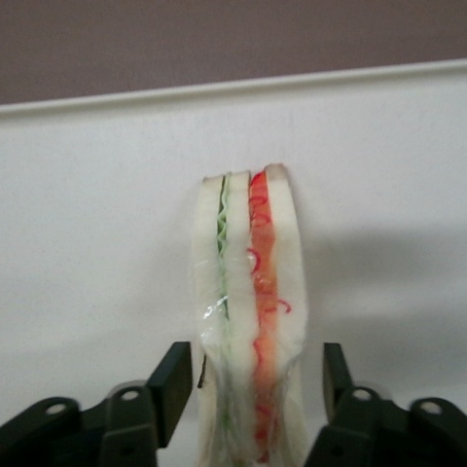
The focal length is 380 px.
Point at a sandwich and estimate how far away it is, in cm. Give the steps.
Location: (250, 282)
Edge pixels: (196, 319), (307, 314)
Size in the image = √((307 − 196)² + (319 − 314)²) = 111 px
Real size ≈ 4.5 cm
Depth = focal length × real size / size in the image = 380 × 4.5 / 111 = 15.4 cm
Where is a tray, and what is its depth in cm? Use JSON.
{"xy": [440, 195], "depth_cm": 21.8}
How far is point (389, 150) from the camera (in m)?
0.214
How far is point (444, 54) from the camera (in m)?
0.209
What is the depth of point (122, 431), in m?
0.092
